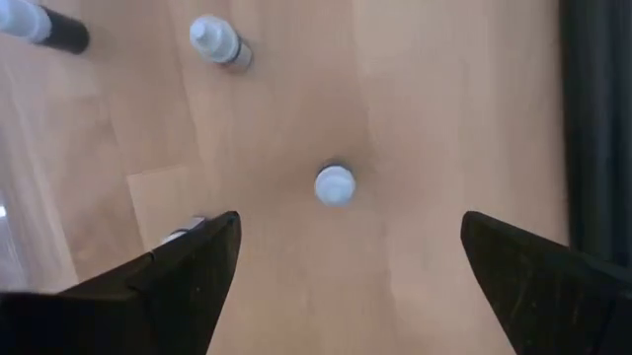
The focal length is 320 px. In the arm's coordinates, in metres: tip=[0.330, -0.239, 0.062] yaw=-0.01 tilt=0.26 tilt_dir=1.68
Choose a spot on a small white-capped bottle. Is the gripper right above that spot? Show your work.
Small white-capped bottle: pixel (334, 185)
Going straight down, the gripper lands at: (342, 211)
Offset right in the image ≈ -0.003 m
Offset up in the image ≈ 0.011 m
Image right, in the arm's axes = (cos(yaw), sin(yaw)) = (cos(-0.01), sin(-0.01)) = (1.000, -0.010)
Image up, in the arm's axes = (-sin(yaw), cos(yaw)) = (0.010, 1.000)
Move = offset right · image right + offset up · image up = -0.003 · (1.000, -0.010) + 0.011 · (0.010, 1.000) = (-0.003, 0.011) m
Goal = tip + move = (0.330, -0.239) + (-0.003, 0.011) = (0.327, -0.228) m
Length of the move = √((-0.003)² + 0.011²) = 0.011 m
Lined up (within 0.02 m)? 0.011 < 0.02, so yes
